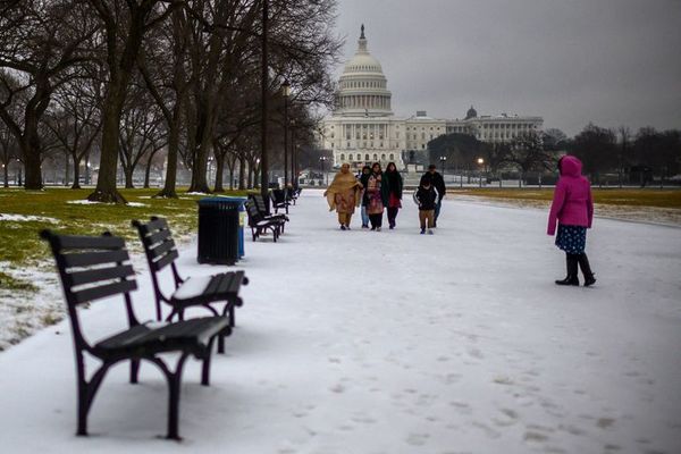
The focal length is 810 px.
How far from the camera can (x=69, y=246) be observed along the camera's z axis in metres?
4.58

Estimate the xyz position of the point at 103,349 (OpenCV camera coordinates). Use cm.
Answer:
(-127, 65, 432)

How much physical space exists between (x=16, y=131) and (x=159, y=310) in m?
37.6

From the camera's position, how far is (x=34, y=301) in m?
8.16

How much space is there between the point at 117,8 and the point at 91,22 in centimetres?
626

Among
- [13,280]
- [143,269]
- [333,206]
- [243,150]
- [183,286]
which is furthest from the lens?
[243,150]

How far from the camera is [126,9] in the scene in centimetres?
3222

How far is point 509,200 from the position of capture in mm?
54562

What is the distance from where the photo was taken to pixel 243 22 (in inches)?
1264

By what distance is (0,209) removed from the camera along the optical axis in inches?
893

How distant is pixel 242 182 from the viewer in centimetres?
7638

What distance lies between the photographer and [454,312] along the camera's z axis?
8.51 m

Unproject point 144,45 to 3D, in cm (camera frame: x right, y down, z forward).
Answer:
(-830, -767, 3419)

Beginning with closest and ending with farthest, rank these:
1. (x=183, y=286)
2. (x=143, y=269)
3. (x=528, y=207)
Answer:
(x=183, y=286)
(x=143, y=269)
(x=528, y=207)

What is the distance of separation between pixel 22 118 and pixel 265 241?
51.1 meters

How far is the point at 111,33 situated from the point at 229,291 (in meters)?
21.1

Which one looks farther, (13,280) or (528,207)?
(528,207)

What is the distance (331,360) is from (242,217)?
768 centimetres

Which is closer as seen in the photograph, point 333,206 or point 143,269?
point 143,269

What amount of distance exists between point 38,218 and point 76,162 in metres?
44.3

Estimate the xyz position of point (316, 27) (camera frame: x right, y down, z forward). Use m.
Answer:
(-1.04, -8.47, 34.31)

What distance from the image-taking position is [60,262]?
441cm

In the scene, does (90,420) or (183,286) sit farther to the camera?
(183,286)
